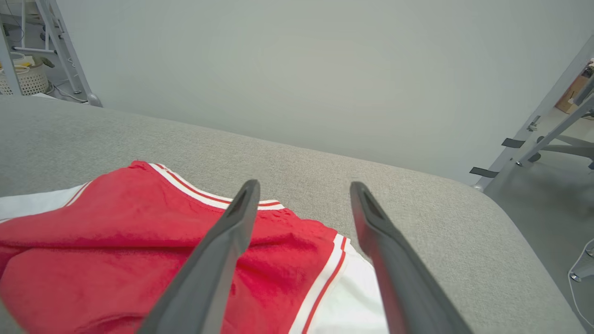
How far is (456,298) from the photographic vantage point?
22.1 cm

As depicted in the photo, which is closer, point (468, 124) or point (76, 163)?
point (76, 163)

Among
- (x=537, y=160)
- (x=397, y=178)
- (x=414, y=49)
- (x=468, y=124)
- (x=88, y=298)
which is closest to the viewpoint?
(x=88, y=298)

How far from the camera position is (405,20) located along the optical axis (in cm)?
41.9

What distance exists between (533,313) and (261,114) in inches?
23.28

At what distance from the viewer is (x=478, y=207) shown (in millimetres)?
350

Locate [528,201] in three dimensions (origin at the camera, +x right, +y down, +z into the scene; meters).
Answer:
(1.115, 0.170, 1.050)

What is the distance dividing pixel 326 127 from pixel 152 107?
0.52 m

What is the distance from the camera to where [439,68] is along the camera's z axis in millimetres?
452

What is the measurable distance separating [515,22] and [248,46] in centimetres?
51.2

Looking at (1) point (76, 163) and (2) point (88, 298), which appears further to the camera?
(1) point (76, 163)

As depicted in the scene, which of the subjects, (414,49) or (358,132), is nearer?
(414,49)

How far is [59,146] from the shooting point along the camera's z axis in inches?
12.12

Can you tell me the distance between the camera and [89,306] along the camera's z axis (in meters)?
0.14

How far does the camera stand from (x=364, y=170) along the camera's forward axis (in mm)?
379

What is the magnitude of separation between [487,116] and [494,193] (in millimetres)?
810

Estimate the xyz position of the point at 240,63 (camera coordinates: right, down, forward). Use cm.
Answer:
(-13.2, -24.3, 53.7)

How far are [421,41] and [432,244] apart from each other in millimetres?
381

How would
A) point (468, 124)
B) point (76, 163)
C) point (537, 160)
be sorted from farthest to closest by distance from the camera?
point (537, 160) → point (468, 124) → point (76, 163)

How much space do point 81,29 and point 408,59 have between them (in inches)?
32.23

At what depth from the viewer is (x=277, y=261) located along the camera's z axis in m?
0.19

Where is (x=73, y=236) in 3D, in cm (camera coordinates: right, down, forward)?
(-17.3, 5.5, 16.9)

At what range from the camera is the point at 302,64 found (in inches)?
20.02
